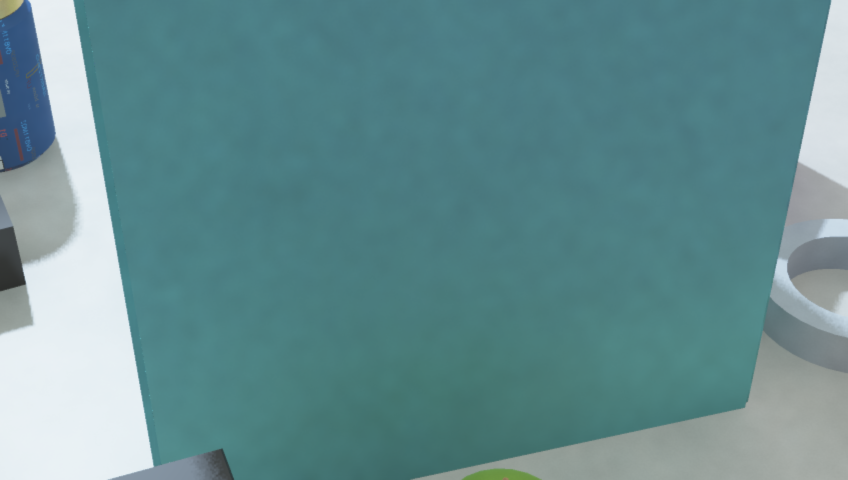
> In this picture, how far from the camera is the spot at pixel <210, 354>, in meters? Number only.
0.552
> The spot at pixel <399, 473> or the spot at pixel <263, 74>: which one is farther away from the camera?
spot at pixel <399, 473>
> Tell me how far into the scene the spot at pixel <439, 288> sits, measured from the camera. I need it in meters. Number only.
0.568
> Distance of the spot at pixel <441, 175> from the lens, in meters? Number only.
0.532
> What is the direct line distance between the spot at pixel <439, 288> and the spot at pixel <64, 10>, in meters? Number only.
0.591
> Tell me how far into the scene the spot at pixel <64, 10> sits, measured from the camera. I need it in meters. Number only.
1.038
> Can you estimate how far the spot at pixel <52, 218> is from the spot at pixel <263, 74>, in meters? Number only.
0.372
